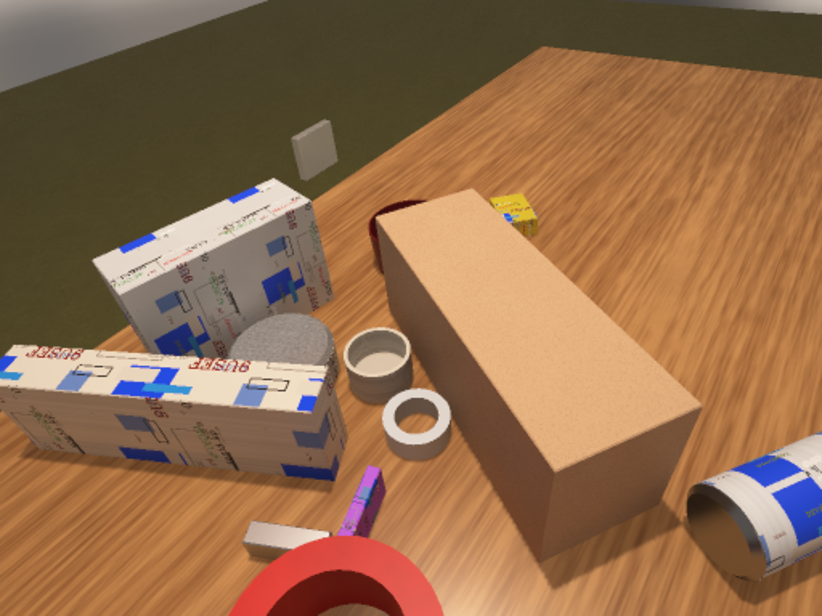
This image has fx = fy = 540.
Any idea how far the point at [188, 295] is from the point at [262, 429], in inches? approximately 5.2 in
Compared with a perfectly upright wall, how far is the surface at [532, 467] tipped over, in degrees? approximately 0°
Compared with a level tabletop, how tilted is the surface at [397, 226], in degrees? approximately 1°
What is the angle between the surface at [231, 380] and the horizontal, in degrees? approximately 0°
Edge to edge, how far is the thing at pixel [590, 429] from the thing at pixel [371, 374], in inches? approximately 0.3 in
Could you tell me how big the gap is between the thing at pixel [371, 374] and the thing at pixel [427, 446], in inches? approximately 0.4 in
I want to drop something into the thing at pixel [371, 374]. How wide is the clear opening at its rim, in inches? approximately 1.8 in
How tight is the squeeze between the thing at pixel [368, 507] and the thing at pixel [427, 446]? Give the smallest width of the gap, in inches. approximately 1.1 in
